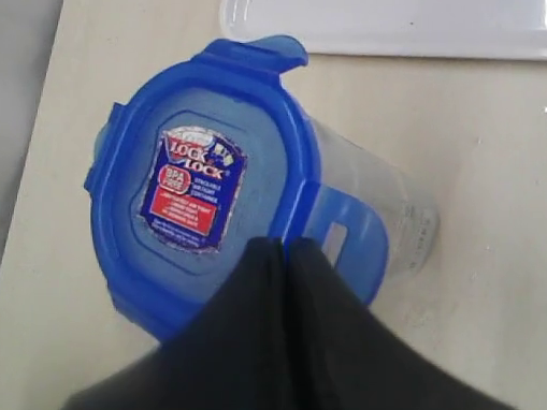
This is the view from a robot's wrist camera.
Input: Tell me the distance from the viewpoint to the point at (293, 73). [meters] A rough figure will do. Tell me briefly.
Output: Roughly 0.35 metres.
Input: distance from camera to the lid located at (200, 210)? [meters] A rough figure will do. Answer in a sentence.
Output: Its depth is about 0.15 metres.
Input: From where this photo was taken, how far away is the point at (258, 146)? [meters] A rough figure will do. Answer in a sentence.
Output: The camera is 0.14 metres from the point at (258, 146).
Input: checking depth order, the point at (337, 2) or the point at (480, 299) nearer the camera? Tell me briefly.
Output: Looks like the point at (480, 299).
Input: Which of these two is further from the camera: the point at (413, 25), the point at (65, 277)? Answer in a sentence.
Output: I'd go with the point at (65, 277).
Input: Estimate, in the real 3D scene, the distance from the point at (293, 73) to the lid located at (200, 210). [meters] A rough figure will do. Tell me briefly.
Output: Looks like 0.22 metres.
